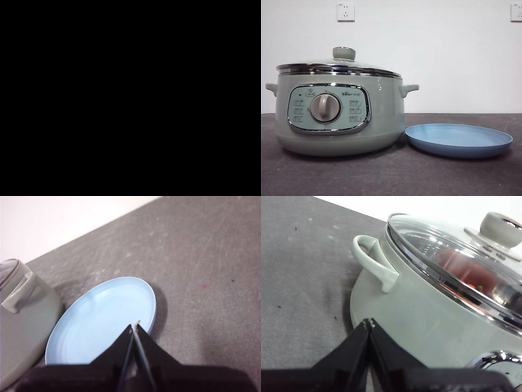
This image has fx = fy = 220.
> remaining end effector advance to the steamer at (423,310)?
A. 81 mm
B. 40 mm
C. 57 mm
D. 115 mm
C. 57 mm
> Looking at the image, how far left or right of the fingertips is the steamer at (423,310)?
A. left 48 mm
B. right 48 mm
B. right 48 mm
